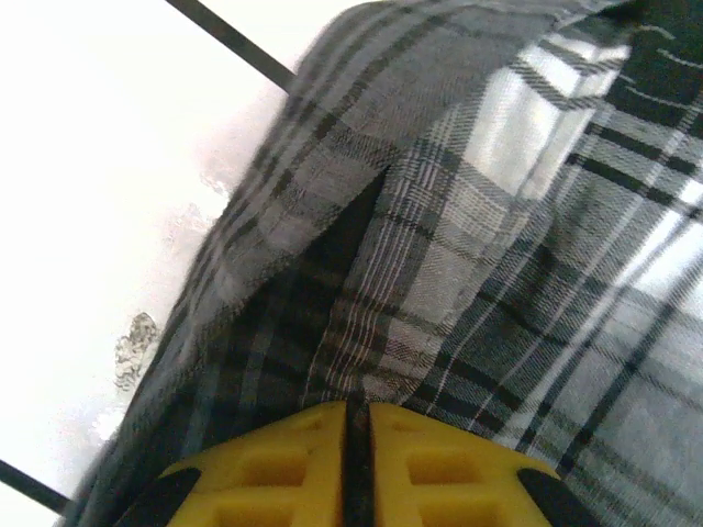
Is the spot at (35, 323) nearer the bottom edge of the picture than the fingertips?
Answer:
No.
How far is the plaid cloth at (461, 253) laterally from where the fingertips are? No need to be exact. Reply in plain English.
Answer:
Relative to the jaws, the side-to-side position of the plaid cloth at (461, 253) is 0.02 m to the right.
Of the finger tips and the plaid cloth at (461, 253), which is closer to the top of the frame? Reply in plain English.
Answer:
The plaid cloth at (461, 253) is closer to the top edge than the finger tips.
